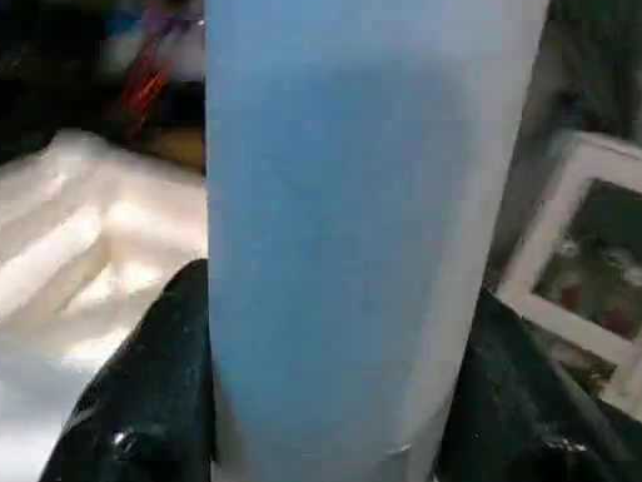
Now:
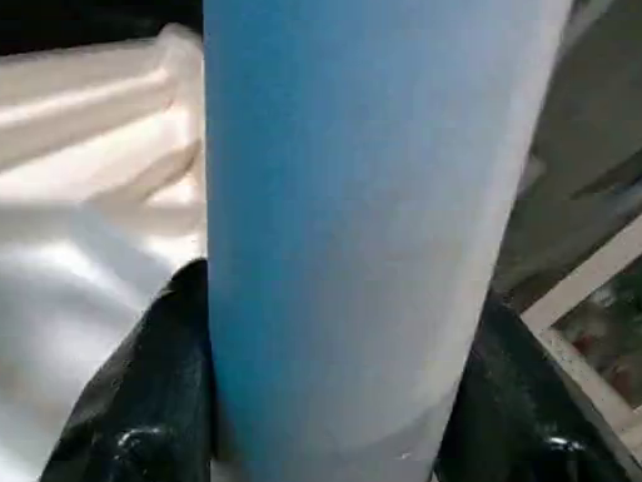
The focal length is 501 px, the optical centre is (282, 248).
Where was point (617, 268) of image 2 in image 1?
[569, 216]
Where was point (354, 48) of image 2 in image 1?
out of view
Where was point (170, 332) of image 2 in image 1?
on the gripper
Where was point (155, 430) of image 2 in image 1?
on the gripper
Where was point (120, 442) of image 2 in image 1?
on the gripper
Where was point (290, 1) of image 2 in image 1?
out of view
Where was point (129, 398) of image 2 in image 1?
on the gripper
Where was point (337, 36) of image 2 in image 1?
out of view
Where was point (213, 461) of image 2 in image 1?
on the gripper
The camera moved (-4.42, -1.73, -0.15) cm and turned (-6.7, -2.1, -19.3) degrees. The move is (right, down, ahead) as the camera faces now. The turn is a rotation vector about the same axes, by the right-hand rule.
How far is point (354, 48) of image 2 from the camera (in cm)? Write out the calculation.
In image 1: out of view, so can't triangulate
Estimated depth ≈ 5.0 cm
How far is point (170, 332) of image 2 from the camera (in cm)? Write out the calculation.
In image 1: it moves with the camera, so can't triangulate
Estimated depth ≈ 7.5 cm
